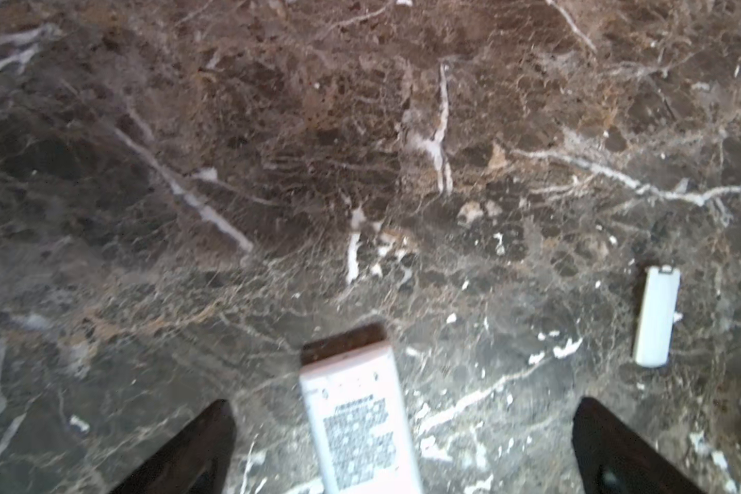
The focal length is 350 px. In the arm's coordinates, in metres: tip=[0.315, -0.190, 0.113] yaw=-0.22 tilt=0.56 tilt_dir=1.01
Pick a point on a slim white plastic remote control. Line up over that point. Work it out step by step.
Slim white plastic remote control: pixel (350, 385)
Where the gripper would land: (358, 327)
Gap right in the picture ≈ -0.005 m
Gap up in the picture ≈ -0.024 m
Picture right, in the arm's axes = (cos(yaw), sin(yaw)) = (cos(-0.22), sin(-0.22)) = (0.976, -0.218)
Picture up, in the arm's axes = (-sin(yaw), cos(yaw)) = (0.218, 0.976)
Move = gap right × picture right + gap up × picture up = -0.005 × (0.976, -0.218) + (-0.024) × (0.218, 0.976) = (-0.010, -0.022) m
New position = tip + move = (0.315, -0.190) + (-0.010, -0.022) = (0.305, -0.212) m
Length of the move = √((-0.010)² + (-0.022)²) = 0.024 m
Lined up before the move (within 0.02 m)? 0.024 ≥ 0.02, so no
